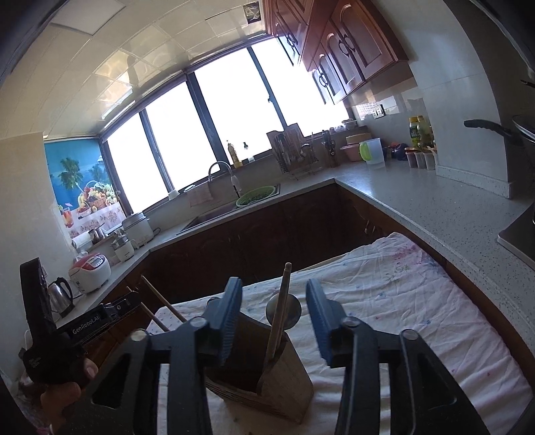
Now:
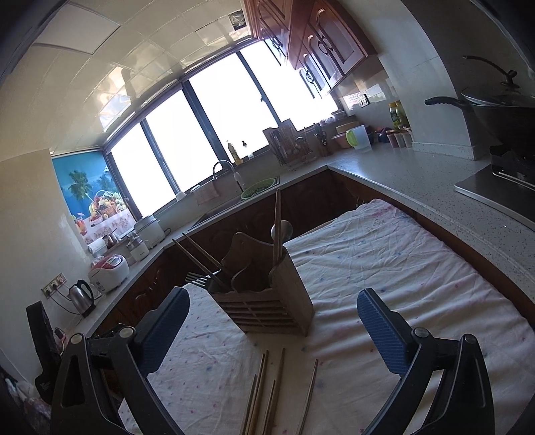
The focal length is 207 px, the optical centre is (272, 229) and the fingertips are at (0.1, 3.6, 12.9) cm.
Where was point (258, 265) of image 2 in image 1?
[247, 343]
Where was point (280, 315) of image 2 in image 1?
[270, 408]
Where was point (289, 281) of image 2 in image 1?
[286, 378]
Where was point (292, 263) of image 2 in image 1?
[294, 348]
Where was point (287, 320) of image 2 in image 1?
[278, 412]
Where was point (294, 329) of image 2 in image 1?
[286, 418]
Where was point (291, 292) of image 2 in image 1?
[287, 389]
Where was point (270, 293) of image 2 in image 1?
[260, 398]
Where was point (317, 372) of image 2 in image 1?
out of view
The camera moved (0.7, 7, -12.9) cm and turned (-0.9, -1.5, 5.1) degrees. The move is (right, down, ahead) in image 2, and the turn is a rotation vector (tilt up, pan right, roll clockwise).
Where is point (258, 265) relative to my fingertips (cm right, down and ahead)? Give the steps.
In image 1: (247, 343)
Lens distortion: too large to triangulate
Depth by eye ≈ 34.3 cm
Right of the camera = (x - centre x) × depth / focal length = (258 - 272) × 34.3 / 207 = -2.3 cm
Down from the camera = (y - centre y) × depth / focal length = (265 - 229) × 34.3 / 207 = 6.0 cm
Offset = (right, down, depth) - fingertips = (-2.3, 6.0, 34.3) - (0.1, 3.6, 12.9) = (-2.4, 2.4, 21.4) cm
Between the fingers? no
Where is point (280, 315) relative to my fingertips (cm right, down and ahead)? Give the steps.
In image 1: (270, 408)
Lens distortion: too large to triangulate
Depth by eye ≈ 30.1 cm
Right of the camera ≈ 1.3 cm
Down from the camera ≈ 13.2 cm
Offset = (right, down, depth) - fingertips = (1.3, 13.2, 30.1) - (0.1, 3.6, 12.9) = (1.2, 9.6, 17.2) cm
Between the fingers? no
